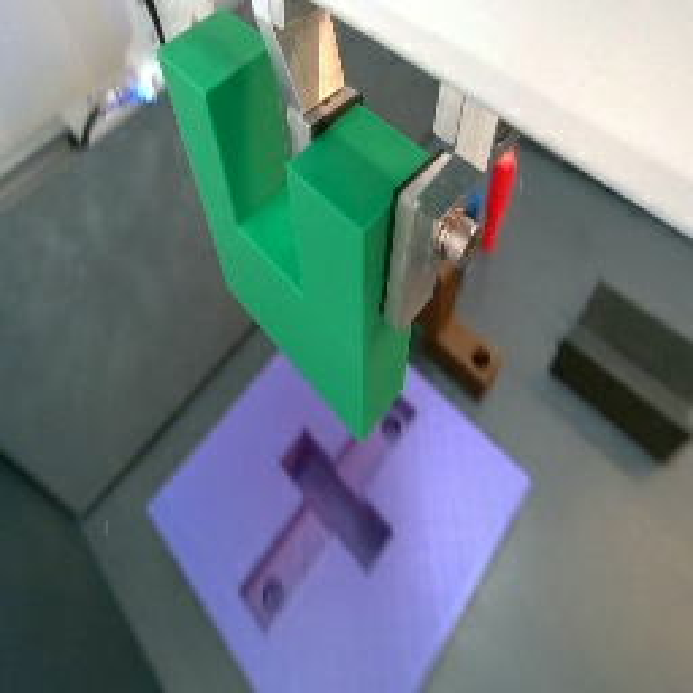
- Which of these two is further from the camera: the spot at pixel column 358, row 437, the board at pixel column 217, row 502?
1. the board at pixel column 217, row 502
2. the spot at pixel column 358, row 437
- 1.
- checking depth order, the spot at pixel column 667, row 499 or the spot at pixel column 523, row 226 nearer the camera?
1. the spot at pixel column 667, row 499
2. the spot at pixel column 523, row 226
- 1.
- Please tell me whether the spot at pixel column 304, row 109 or the spot at pixel column 518, row 85 is farther from the camera.
1. the spot at pixel column 518, row 85
2. the spot at pixel column 304, row 109
- 2.
- Tell me how much more distant the spot at pixel column 244, row 418 is than the spot at pixel column 188, row 112.
1. 0.222 m
2. 0.358 m
- 1.
